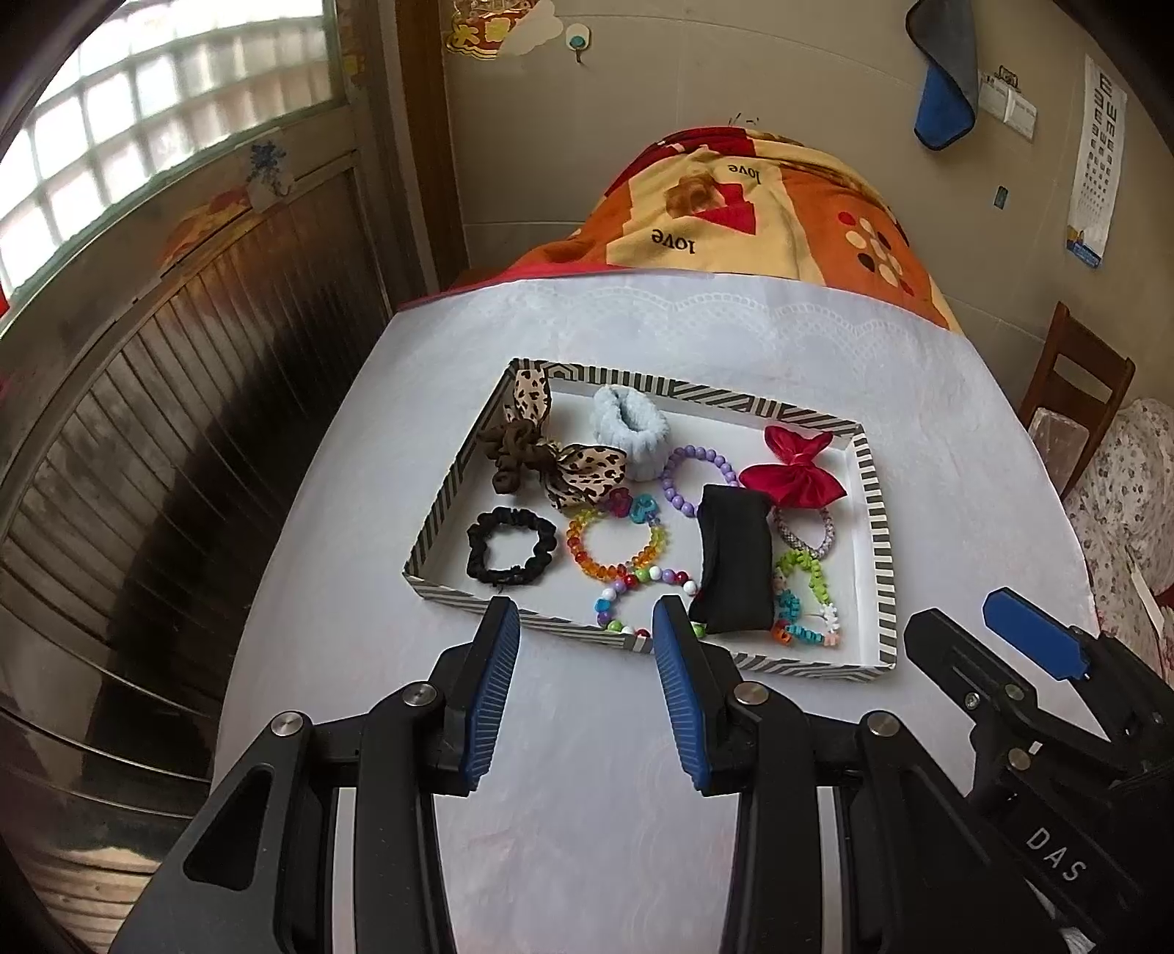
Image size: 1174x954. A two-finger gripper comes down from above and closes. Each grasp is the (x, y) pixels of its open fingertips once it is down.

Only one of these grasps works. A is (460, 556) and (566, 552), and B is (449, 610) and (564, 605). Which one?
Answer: A

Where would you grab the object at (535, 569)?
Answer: [[461, 559], [565, 537]]

